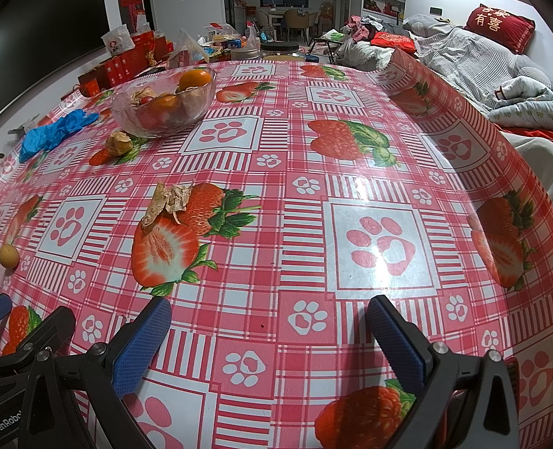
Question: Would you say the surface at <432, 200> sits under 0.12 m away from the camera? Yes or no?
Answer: No

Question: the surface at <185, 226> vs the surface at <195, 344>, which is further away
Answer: surface at <185, 226>

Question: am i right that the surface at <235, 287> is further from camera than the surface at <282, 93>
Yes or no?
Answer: No

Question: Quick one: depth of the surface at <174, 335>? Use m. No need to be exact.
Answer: 0.10

